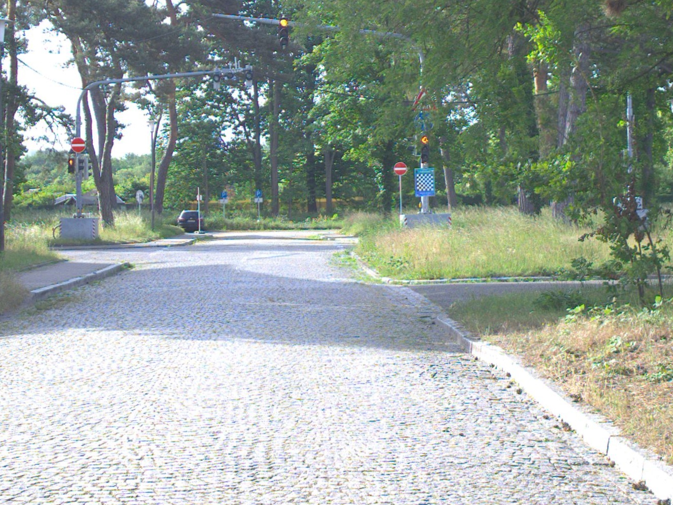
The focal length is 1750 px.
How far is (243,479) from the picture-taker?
381 inches

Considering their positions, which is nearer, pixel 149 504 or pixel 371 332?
pixel 149 504

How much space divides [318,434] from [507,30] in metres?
10.6

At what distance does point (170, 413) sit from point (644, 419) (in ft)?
11.7

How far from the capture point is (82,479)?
9726 millimetres

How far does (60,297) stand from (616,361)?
17194 millimetres

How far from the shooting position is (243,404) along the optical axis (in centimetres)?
1333

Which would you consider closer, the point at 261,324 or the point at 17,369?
the point at 17,369

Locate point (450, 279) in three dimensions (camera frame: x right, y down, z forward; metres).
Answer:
(2.22, 0.53, 34.03)

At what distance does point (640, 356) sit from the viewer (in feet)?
48.3

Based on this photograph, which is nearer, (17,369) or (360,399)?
(360,399)

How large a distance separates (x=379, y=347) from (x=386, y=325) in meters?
3.67

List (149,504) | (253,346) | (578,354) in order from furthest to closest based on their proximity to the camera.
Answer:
(253,346) > (578,354) > (149,504)

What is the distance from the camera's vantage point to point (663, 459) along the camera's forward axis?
10.00 meters

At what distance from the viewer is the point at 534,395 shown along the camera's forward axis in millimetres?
14524

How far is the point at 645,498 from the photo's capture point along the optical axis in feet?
31.0

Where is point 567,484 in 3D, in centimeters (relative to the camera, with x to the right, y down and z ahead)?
(130, 130, 992)

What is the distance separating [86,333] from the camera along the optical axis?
21.3 m

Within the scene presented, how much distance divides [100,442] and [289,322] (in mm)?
11625

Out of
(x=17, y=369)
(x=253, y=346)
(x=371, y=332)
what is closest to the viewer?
(x=17, y=369)

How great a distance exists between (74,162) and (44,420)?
6093cm

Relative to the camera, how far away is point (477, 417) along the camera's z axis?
12854 mm

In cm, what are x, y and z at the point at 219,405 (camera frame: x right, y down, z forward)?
(-89, 116, 1332)
